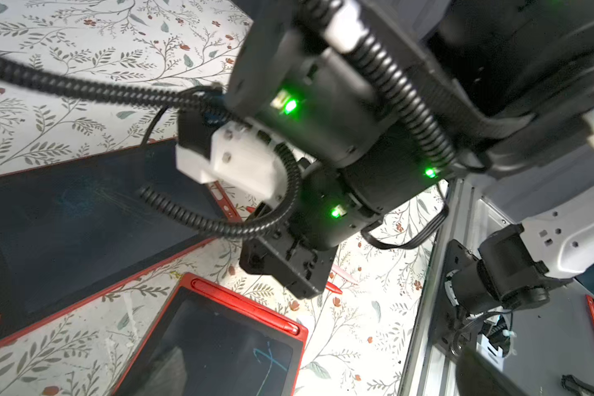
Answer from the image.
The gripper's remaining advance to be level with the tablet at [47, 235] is 14.9 cm.
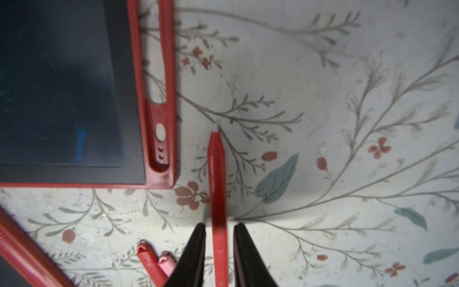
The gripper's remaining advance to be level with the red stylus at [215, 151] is 0.8 cm.
